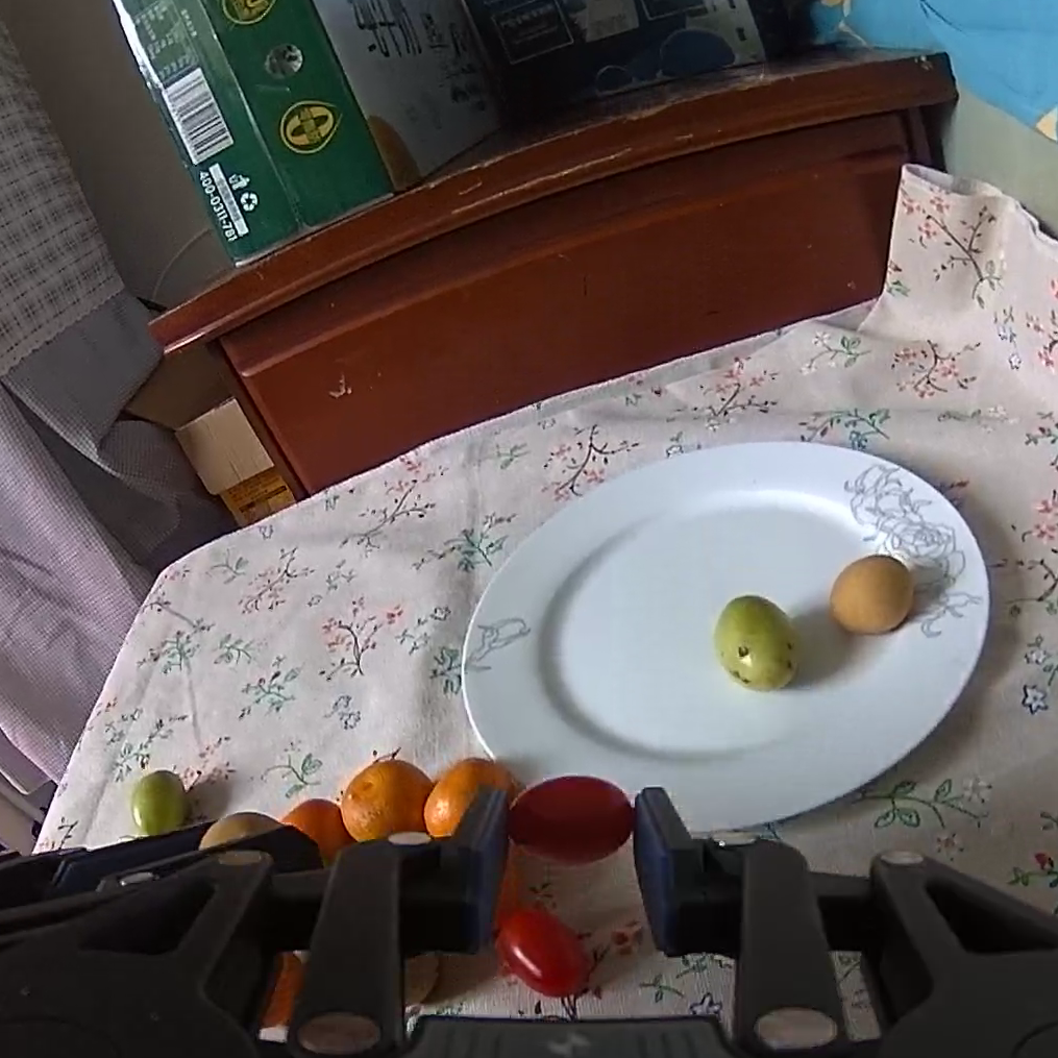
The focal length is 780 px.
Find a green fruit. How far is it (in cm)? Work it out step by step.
Pixel: (753, 630)
Opposite edges: (755, 595), (755, 689)
Span in the image = 689 − 595 = 94 px
Physical span ≈ 3.2 cm
Depth = focal length × physical span ÷ span in the image = 780 × 3.2 ÷ 94 = 26.6 cm
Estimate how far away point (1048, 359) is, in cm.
30.5
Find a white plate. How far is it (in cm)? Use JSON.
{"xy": [590, 667], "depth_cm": 30.1}
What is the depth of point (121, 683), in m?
0.431
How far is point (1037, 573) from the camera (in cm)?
26.0
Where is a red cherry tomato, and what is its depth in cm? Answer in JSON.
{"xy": [538, 944], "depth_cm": 20.8}
